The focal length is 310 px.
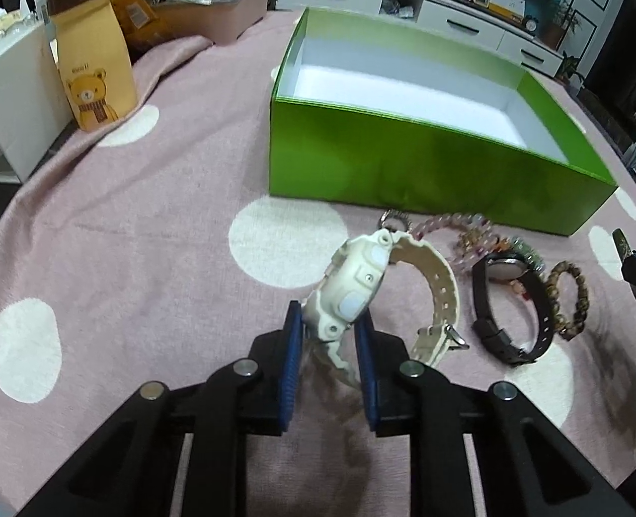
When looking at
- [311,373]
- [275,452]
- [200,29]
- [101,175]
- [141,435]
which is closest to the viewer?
[141,435]

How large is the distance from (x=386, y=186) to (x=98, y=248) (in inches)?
7.37

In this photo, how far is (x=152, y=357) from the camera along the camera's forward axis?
5.38 inches

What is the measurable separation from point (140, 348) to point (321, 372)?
0.094 m

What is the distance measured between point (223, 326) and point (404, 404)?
0.353 ft

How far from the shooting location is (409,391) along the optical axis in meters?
0.073

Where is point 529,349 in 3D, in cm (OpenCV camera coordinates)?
(13.7, 6.3, 16.3)

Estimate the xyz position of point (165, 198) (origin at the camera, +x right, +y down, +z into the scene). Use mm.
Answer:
(-102, -38, 186)

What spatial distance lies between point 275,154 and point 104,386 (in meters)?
0.160

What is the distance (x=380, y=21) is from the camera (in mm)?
243

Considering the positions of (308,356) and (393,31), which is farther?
(393,31)

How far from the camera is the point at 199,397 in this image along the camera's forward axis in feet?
0.224

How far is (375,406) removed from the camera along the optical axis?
0.229ft

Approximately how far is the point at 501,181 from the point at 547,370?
0.132m

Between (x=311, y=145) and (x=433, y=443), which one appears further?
(x=311, y=145)

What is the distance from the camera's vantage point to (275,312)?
0.524ft

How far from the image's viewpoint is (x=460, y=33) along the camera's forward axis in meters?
1.374

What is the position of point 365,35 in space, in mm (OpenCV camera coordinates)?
(48, -231, 259)

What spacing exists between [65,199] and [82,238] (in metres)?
0.047

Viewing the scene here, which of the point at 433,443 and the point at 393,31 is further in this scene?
the point at 393,31

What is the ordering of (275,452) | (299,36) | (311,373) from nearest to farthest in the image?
(275,452) < (311,373) < (299,36)

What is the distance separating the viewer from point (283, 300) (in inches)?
6.44

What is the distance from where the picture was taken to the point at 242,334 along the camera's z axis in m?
0.151
